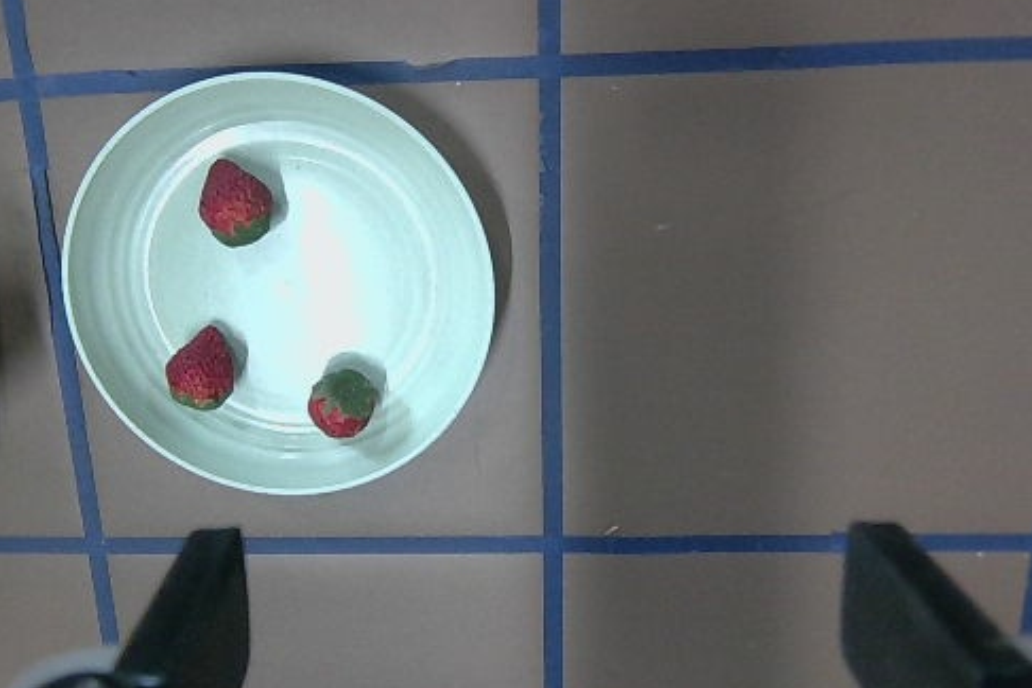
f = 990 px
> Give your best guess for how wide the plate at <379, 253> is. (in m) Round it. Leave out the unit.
0.20
